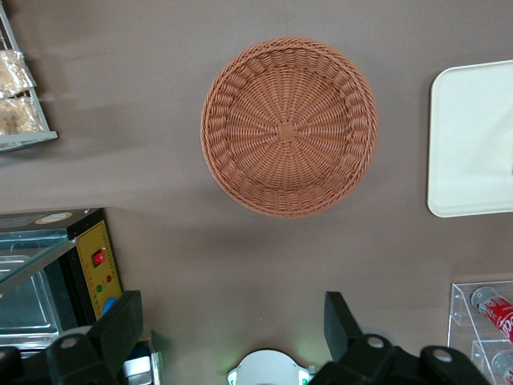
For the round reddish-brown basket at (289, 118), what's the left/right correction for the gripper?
It's 69 mm right.
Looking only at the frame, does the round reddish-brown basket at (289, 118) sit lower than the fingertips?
No.
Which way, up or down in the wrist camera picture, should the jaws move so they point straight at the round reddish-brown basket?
Up, in the camera frame.
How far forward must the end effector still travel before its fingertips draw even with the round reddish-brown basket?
Approximately 412 mm.
